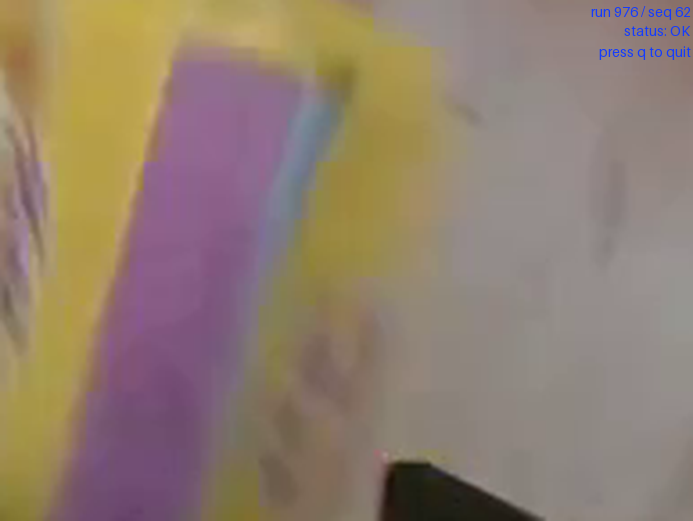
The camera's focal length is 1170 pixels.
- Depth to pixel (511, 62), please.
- 21.4 centimetres
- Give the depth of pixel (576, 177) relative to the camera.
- 21.4 centimetres
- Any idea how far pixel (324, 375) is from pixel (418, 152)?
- 4.2 centimetres
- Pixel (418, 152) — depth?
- 21.1 centimetres
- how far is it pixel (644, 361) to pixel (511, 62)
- 5.5 centimetres
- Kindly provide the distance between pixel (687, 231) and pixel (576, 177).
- 2.0 centimetres
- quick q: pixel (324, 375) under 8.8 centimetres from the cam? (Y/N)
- N
